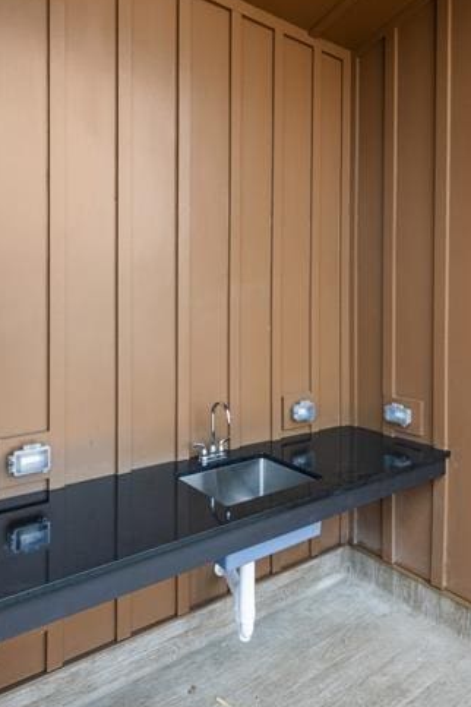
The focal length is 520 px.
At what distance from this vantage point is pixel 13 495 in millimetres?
1766

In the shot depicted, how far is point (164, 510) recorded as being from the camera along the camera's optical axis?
171cm

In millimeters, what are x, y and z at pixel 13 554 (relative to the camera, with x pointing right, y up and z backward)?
(-595, -536, -1415)

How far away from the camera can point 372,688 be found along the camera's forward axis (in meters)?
2.10

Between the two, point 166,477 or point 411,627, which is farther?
point 411,627

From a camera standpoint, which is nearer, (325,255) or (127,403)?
(127,403)

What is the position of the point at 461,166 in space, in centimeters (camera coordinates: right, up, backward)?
(99, 82, -230)

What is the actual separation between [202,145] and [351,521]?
2104 millimetres

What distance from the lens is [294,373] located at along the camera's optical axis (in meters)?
2.62

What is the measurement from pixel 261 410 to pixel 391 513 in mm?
883

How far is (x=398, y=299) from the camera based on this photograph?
103 inches

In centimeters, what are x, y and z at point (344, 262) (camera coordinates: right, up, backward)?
(58, 49, -281)

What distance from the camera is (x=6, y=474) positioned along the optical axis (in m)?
1.74

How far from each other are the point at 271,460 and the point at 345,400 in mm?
755

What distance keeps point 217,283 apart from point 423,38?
151 centimetres

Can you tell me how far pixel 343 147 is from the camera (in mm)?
2745

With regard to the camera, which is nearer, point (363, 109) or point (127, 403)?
point (127, 403)

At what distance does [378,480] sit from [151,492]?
0.87 metres

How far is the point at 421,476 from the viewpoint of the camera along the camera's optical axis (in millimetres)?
2291

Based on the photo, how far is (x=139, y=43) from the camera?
195 centimetres

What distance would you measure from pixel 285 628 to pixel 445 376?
1357 millimetres
